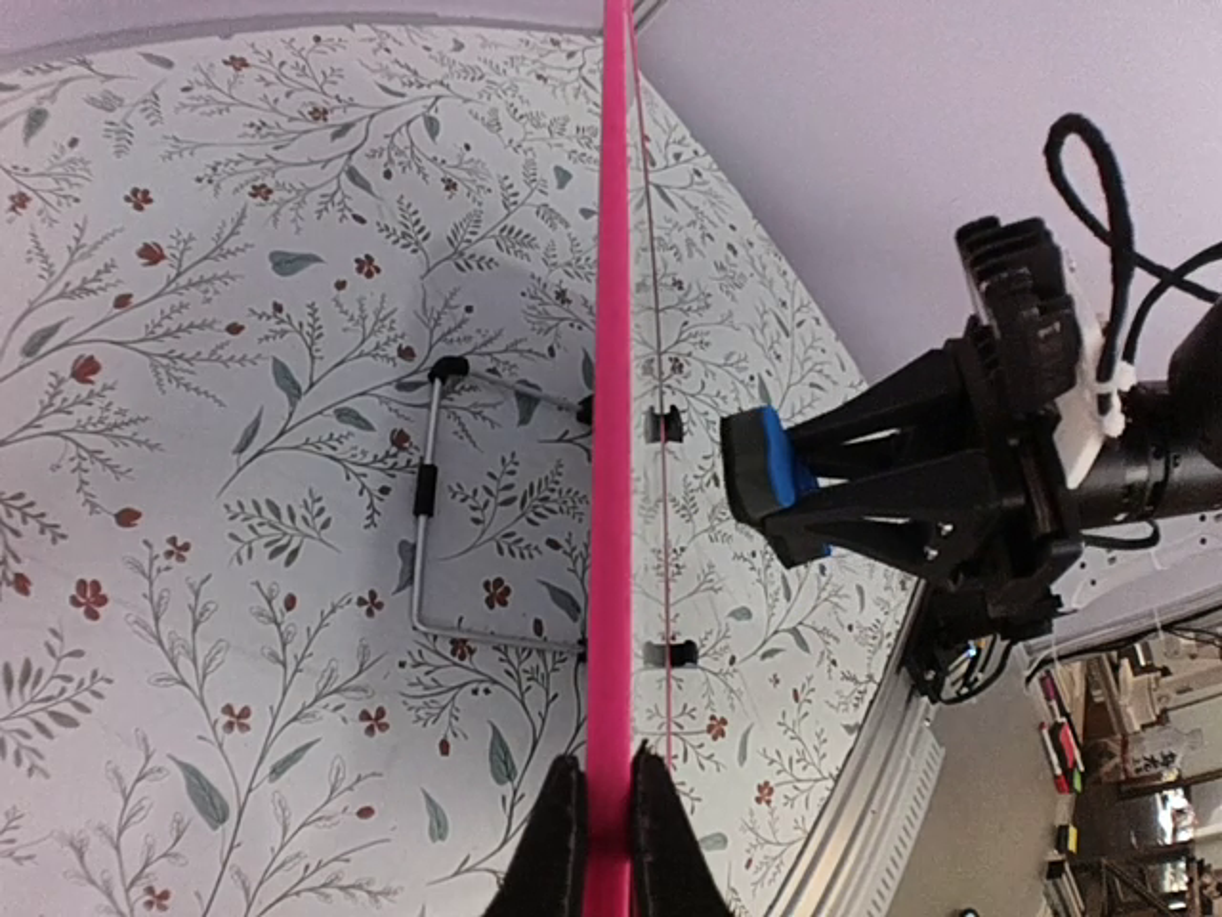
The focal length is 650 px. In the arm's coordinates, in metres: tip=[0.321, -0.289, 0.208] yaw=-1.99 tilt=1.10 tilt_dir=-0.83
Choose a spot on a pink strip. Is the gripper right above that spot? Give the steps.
Pink strip: at (608, 749)
Going straight down, the gripper lands at: (313, 760)
Gap right in the image ≈ -0.007 m (as if seen from straight overhead; perspective puts the point's pixel right of the landing spot)
Gap up in the image ≈ 0.005 m
Image right, in the arm's axes = (cos(yaw), sin(yaw)) = (cos(-1.99), sin(-1.99)) = (-0.407, -0.913)
Image up, in the arm's axes = (-sin(yaw), cos(yaw)) = (0.913, -0.407)
Move = gap right · image right + gap up · image up = -0.007 · (-0.407, -0.913) + 0.005 · (0.913, -0.407) = (0.007, 0.004) m
Goal = tip + move = (0.321, -0.289) + (0.007, 0.004) = (0.328, -0.285) m
Length of the move = √(0.007² + 0.004²) = 0.008 m
Lined up (within 0.02 m)? 0.008 < 0.02, so yes
